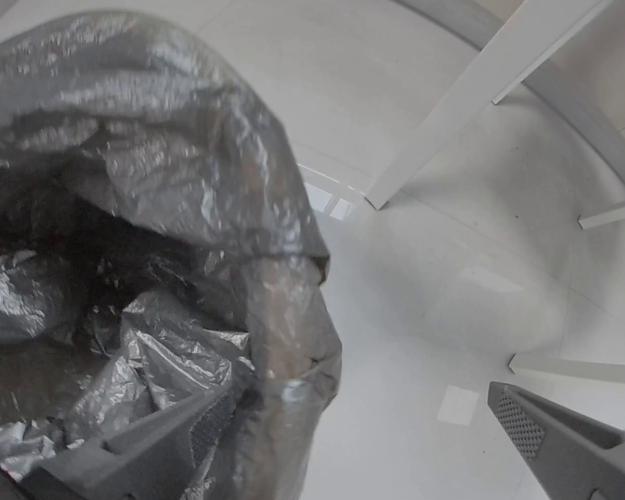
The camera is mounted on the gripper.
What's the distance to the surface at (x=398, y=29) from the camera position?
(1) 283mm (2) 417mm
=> (2) 417mm
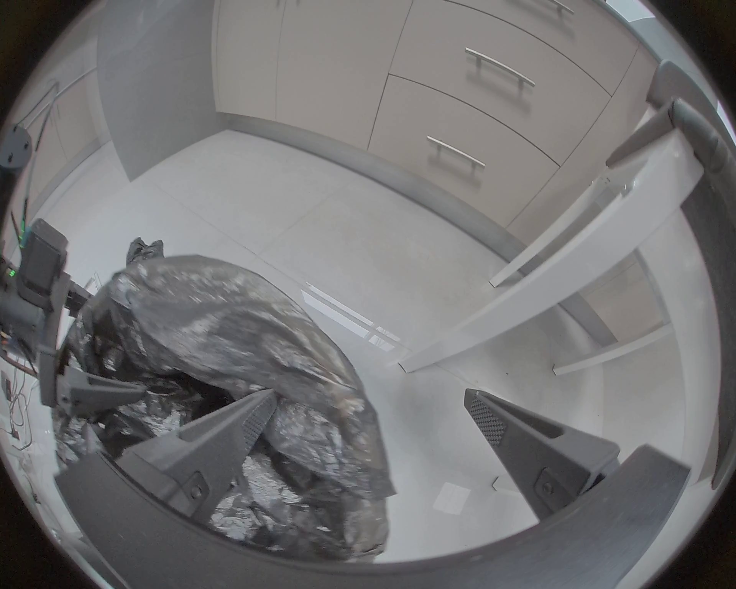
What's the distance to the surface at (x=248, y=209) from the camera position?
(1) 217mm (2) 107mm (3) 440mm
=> (3) 440mm
